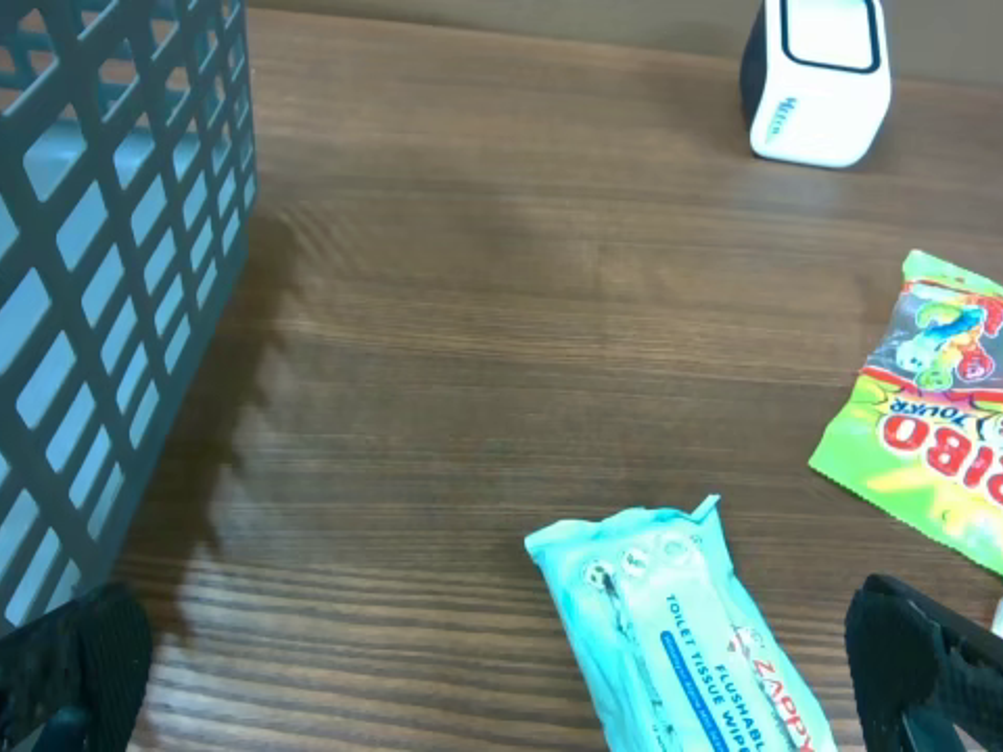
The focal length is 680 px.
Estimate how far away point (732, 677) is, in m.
0.234
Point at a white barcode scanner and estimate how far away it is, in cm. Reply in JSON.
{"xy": [818, 55], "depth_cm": 47.4}
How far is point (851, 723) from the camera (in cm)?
25.9
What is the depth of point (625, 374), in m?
0.357
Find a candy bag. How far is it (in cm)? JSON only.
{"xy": [981, 435], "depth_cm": 32.8}
